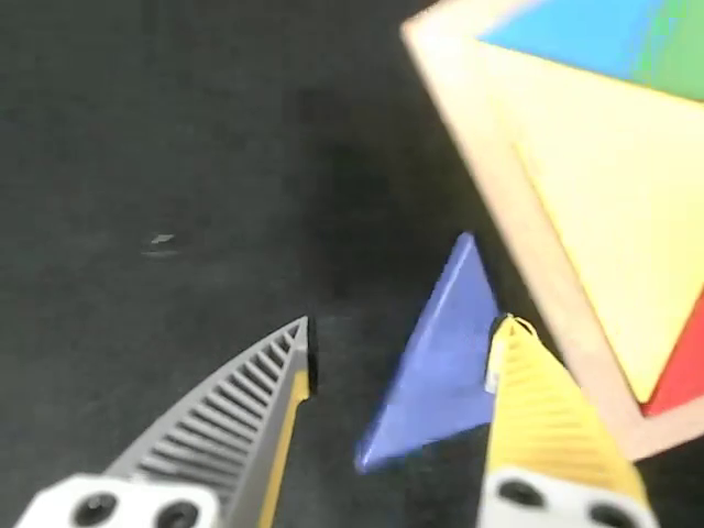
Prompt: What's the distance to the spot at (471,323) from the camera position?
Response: Around 5.0 inches

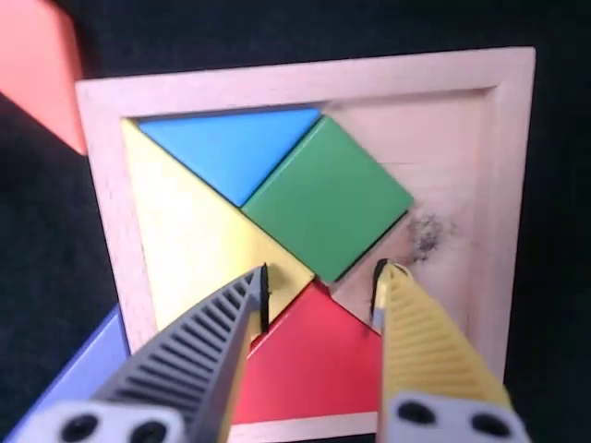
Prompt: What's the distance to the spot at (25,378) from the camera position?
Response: Around 5.5 inches

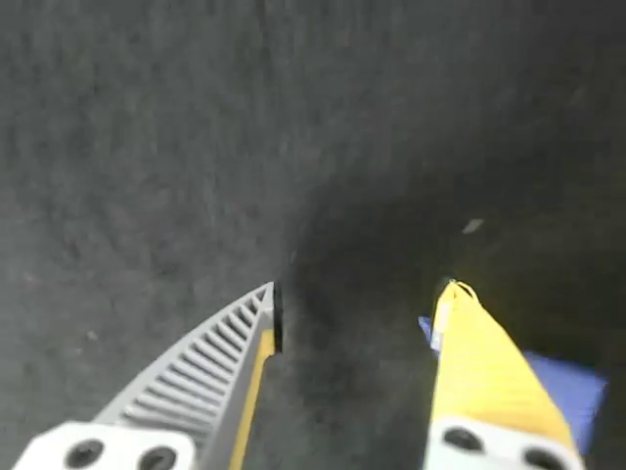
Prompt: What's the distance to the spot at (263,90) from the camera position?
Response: Around 4.8 inches

